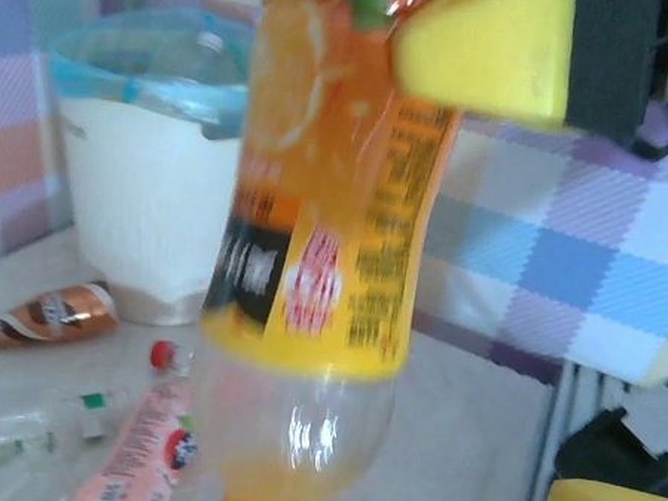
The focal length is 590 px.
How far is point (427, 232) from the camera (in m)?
0.792
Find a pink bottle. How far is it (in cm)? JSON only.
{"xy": [137, 483], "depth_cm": 45.2}
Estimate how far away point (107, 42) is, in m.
0.722
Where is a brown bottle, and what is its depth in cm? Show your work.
Location: (37, 317)
Edge pixels: (32, 299), (43, 344)
Apparent size = √((43 − 32)² + (344 − 299)²) = 46 px
Real size ≈ 5.1 cm
Distance = focal length × real size ÷ apparent size = 590 × 5.1 ÷ 46 = 65.4 cm
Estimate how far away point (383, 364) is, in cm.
15.7
